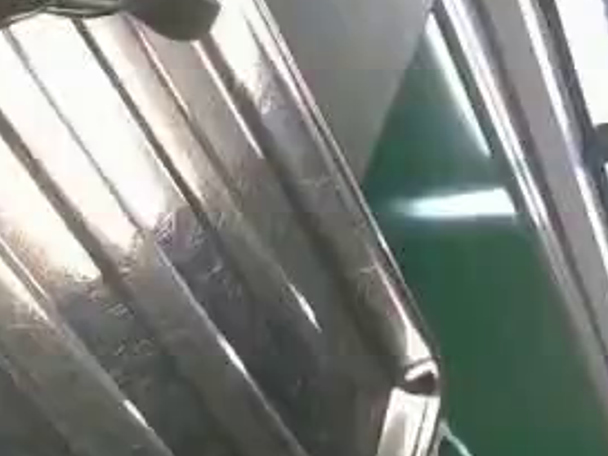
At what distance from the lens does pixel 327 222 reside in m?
0.279

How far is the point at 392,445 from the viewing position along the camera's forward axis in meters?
0.291

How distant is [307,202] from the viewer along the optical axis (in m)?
0.276

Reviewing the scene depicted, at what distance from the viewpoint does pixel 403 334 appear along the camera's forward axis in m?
0.298

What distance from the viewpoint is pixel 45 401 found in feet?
0.624

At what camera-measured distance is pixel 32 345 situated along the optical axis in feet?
0.623
